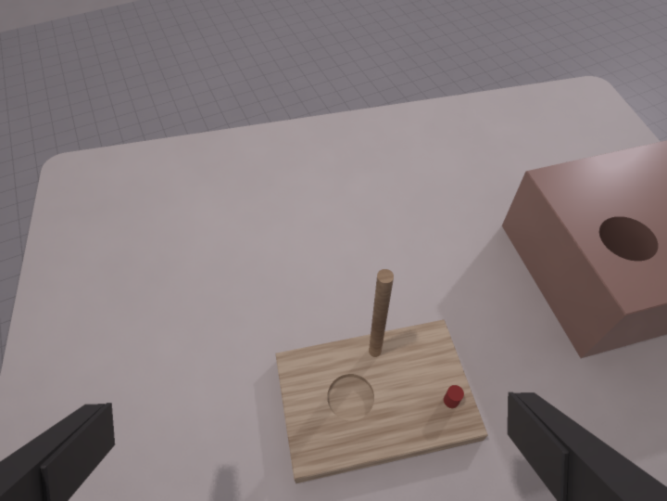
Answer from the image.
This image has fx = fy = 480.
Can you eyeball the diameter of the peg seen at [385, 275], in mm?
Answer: 6
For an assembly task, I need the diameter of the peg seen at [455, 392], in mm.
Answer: 7
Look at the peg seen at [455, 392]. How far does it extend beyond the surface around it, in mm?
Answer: 11
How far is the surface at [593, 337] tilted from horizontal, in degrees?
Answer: 90
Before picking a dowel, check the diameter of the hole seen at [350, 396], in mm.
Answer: 22
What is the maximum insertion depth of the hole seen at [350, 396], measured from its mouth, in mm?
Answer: 4
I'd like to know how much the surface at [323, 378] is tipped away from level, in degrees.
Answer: 0
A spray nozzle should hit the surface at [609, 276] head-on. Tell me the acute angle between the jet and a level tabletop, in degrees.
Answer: 90
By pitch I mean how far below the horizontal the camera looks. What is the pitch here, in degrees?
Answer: 55
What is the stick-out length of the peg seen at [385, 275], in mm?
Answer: 69
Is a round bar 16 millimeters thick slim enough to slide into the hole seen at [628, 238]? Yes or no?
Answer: yes
